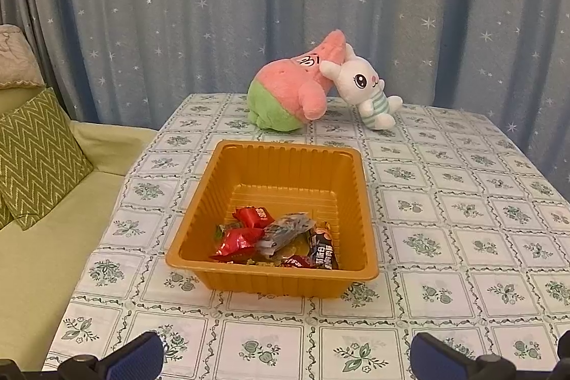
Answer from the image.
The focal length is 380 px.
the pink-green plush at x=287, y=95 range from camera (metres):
0.653
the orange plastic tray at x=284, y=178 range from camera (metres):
0.571
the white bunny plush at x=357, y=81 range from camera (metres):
0.675
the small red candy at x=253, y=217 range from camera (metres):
0.470
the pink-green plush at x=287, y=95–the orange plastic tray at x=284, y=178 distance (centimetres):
18.9
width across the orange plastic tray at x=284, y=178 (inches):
8.3
